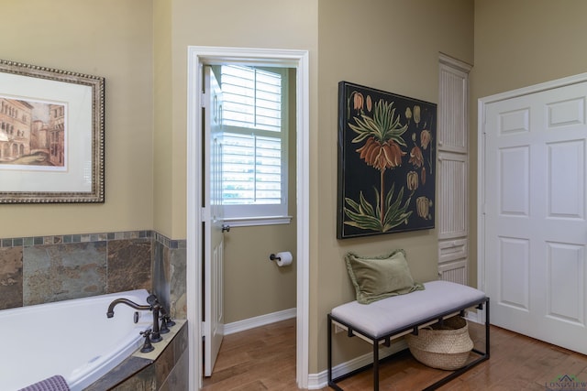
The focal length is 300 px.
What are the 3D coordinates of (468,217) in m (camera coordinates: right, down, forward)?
(1.70, 0.21, 2.93)

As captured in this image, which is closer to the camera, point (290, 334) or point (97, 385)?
point (97, 385)

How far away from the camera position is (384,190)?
84.3 inches

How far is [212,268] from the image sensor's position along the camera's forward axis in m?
2.00

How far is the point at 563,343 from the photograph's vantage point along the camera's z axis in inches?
92.4

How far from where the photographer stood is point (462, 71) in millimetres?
2877

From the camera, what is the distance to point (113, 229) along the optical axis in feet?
6.83

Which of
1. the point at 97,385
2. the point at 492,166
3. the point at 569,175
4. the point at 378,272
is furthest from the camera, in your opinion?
the point at 492,166

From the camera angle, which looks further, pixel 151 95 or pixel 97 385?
pixel 151 95

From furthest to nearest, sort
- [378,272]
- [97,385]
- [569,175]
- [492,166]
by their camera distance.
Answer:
[492,166] > [569,175] > [378,272] > [97,385]

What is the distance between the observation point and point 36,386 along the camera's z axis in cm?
103

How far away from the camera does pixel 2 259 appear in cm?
177

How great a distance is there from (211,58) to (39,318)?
71.7 inches

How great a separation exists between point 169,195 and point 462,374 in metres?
2.27

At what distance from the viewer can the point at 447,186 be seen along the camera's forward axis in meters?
2.76

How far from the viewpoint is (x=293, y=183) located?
301 cm

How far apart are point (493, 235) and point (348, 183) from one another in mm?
1755

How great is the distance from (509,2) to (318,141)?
2.35 metres

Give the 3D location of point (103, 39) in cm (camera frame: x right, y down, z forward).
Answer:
(-129, -106, 204)

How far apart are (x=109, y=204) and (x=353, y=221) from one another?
1.68 meters

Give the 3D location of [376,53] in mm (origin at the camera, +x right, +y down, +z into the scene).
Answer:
(590, -1011, 2135)

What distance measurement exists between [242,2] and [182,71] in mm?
563

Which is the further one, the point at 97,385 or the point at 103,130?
the point at 103,130
